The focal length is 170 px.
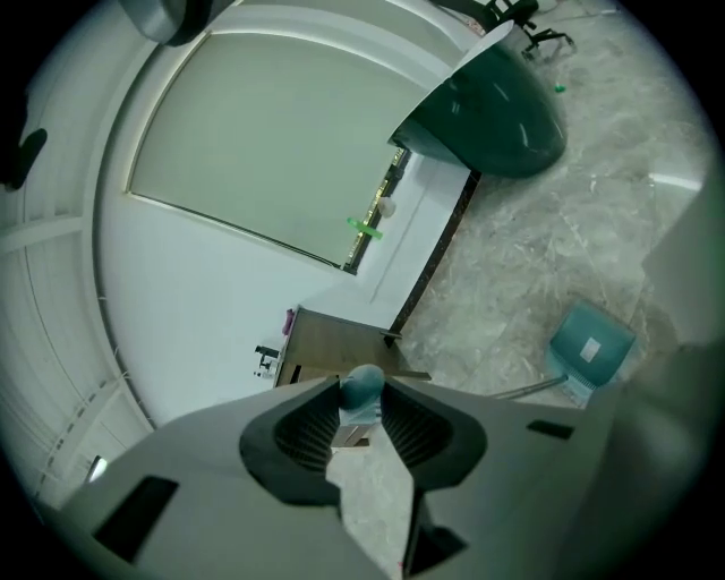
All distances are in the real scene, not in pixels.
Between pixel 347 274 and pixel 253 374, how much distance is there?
1122 millimetres

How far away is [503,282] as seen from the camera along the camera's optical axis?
66.6 centimetres

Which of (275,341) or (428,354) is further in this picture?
(275,341)

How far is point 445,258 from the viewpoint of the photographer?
3.617 ft

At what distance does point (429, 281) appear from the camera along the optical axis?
1.183 m

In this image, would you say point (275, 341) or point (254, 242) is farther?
point (275, 341)

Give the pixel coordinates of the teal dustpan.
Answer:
[589,344]

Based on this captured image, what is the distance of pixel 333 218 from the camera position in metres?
1.088

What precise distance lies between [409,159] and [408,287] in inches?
37.42

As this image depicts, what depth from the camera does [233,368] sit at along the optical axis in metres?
1.144

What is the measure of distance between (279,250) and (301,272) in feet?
0.643

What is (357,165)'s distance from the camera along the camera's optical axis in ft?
3.244

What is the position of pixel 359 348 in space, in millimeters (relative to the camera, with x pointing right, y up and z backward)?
(-8, -308, -909)

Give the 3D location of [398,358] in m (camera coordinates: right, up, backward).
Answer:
(0.274, -0.493, -1.207)

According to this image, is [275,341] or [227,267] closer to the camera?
[227,267]

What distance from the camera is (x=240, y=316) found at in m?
1.013

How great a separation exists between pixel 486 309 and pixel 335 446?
131.0cm

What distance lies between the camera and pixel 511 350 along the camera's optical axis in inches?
21.18
